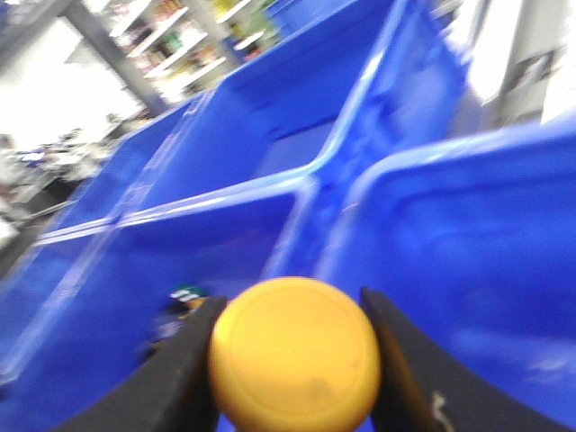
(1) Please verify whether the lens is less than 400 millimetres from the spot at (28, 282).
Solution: No
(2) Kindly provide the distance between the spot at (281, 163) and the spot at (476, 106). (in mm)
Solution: About 347 millimetres
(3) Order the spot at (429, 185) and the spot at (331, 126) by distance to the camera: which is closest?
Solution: The spot at (429, 185)
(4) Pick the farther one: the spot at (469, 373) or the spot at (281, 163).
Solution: The spot at (281, 163)
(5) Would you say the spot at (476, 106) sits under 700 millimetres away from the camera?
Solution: Yes
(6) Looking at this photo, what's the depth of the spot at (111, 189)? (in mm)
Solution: About 1096 millimetres
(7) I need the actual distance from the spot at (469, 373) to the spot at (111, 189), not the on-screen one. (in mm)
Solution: About 1126 millimetres
